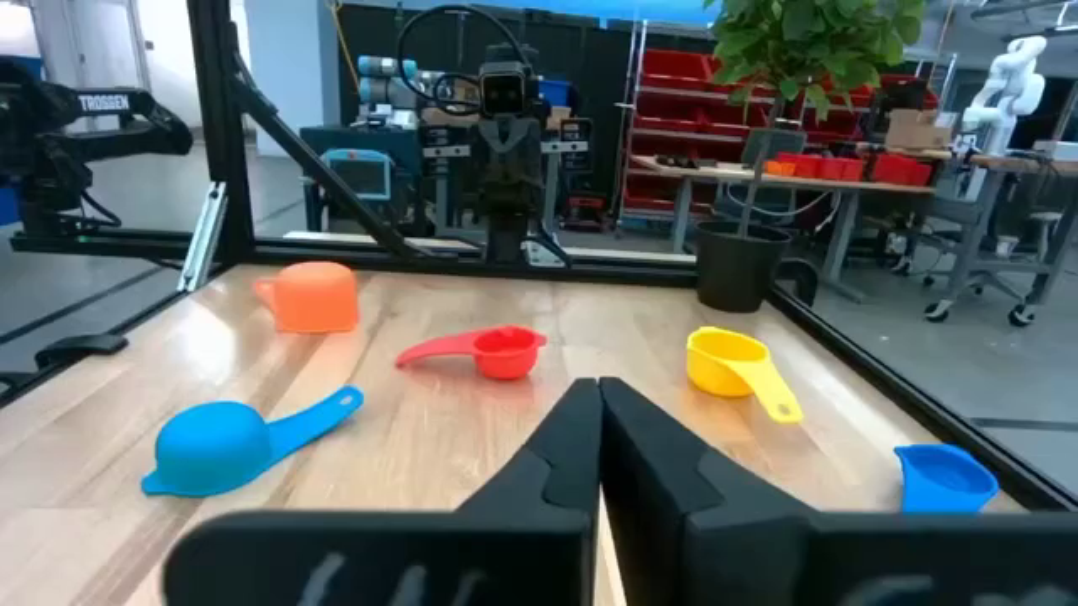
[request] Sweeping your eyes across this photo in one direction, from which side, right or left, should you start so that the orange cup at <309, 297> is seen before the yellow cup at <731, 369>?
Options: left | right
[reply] left
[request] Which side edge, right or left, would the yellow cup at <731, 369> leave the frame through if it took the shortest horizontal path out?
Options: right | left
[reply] right
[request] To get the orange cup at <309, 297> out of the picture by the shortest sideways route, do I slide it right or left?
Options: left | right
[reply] left
